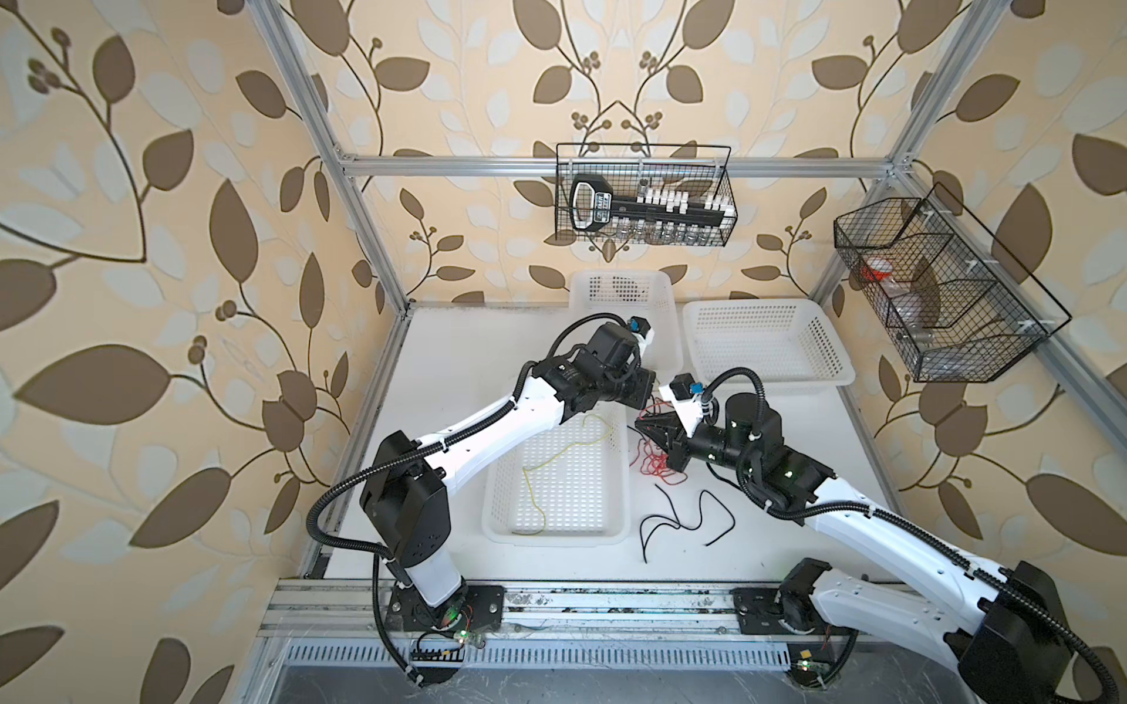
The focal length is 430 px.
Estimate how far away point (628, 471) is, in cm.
80.6
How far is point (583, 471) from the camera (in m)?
0.916
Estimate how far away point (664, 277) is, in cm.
115.4
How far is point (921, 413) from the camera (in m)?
0.883
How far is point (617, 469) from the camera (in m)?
0.824
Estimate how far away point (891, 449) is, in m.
0.955
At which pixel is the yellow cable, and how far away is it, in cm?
(600, 439), 94.9 cm
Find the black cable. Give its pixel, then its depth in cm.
(650, 522), 84.0 cm
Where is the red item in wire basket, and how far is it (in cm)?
(880, 276), 82.1 cm
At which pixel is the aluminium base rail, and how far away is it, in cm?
(668, 611), 76.2 cm
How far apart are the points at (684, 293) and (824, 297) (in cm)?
38.1
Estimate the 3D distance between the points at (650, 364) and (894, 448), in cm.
56.6
